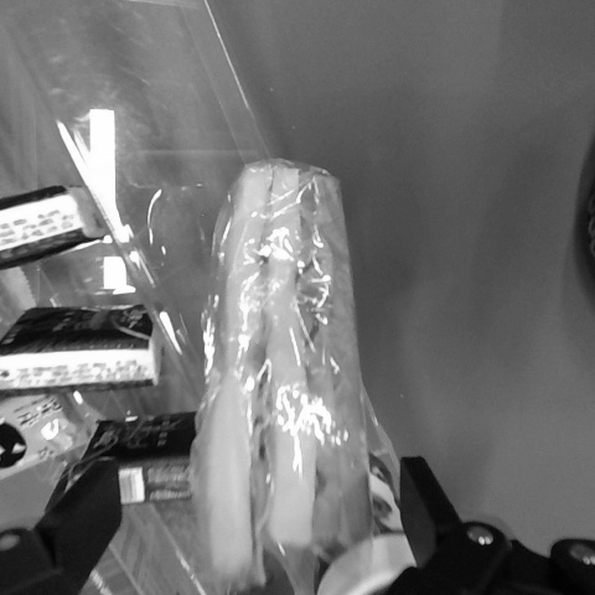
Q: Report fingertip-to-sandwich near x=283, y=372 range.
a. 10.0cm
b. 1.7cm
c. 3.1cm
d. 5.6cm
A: c
